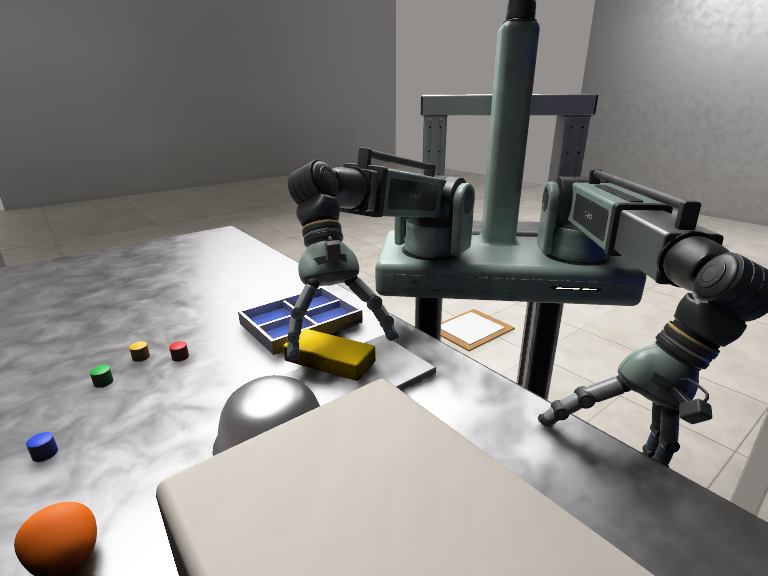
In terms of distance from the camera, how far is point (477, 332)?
2.582m

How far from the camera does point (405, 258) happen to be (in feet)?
3.467

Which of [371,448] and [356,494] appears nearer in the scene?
[356,494]

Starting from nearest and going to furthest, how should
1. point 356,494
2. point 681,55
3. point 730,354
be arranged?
1. point 356,494
2. point 730,354
3. point 681,55

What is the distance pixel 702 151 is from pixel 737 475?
173.49 inches

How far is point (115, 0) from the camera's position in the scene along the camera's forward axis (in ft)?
17.913

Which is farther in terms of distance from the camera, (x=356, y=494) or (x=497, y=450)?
(x=497, y=450)

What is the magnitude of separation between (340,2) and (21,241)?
18.790 feet

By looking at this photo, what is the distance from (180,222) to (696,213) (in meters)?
5.061

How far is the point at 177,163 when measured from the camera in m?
6.447

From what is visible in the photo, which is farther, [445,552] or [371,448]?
[371,448]

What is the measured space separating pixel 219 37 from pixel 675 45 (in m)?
5.652

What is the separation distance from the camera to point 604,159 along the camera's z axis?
567.9cm

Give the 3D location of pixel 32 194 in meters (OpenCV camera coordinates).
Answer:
(-4.307, -1.146, 5.541)

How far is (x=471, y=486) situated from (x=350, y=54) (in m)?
8.328

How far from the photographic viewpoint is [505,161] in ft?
3.479

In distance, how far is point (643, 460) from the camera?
52.3 cm

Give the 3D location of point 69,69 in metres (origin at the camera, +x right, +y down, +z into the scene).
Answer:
(-3.750, -2.605, 5.393)

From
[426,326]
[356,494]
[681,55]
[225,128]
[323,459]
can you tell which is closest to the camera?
[356,494]

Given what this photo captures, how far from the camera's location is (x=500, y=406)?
0.614 metres

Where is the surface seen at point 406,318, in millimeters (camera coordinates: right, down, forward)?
(139, 188, 2795)

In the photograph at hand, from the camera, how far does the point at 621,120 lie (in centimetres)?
540.6

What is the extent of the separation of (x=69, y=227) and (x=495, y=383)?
540.4 cm
